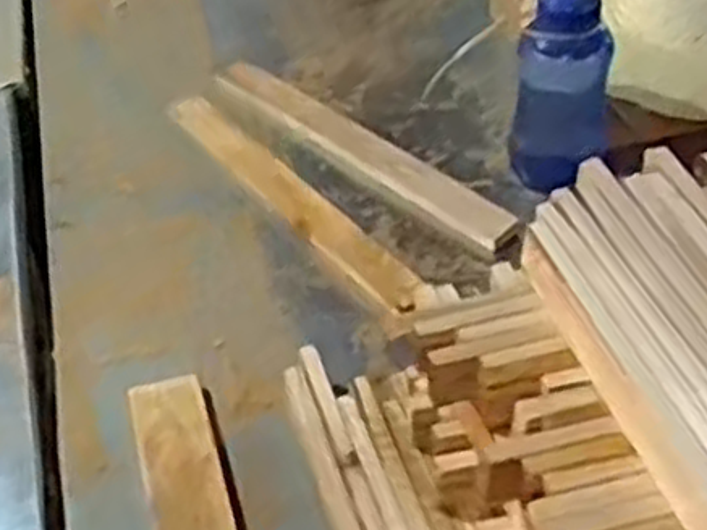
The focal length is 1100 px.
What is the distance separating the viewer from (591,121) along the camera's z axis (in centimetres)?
118.7

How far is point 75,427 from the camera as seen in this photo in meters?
1.042

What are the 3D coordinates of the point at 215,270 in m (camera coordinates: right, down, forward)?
(-0.150, 0.006, 1.197)

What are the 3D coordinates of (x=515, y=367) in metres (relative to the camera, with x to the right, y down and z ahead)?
(0.121, 0.077, 0.839)

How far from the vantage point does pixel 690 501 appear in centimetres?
70.5

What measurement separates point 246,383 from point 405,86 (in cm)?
54.2

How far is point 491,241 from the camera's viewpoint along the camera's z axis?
119.7 centimetres

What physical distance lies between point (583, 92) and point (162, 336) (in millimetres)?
509

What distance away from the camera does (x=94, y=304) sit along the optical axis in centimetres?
115.6

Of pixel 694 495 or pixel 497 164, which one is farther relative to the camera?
pixel 497 164

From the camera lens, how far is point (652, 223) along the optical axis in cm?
86.5

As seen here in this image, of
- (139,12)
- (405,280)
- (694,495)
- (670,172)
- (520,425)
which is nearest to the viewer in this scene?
(694,495)

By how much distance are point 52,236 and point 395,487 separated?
1.776ft

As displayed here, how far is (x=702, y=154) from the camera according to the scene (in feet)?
3.083

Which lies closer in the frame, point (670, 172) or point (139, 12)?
point (670, 172)

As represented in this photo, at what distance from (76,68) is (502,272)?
83.2 centimetres

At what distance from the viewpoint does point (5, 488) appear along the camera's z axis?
951 mm

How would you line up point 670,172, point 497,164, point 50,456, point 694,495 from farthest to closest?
point 497,164 → point 50,456 → point 670,172 → point 694,495

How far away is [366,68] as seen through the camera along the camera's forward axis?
1.459m

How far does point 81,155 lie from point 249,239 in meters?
0.289

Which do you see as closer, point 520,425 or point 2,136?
point 520,425

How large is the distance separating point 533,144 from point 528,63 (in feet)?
0.324

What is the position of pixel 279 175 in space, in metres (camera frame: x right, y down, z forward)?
(-0.087, -0.105, 1.286)
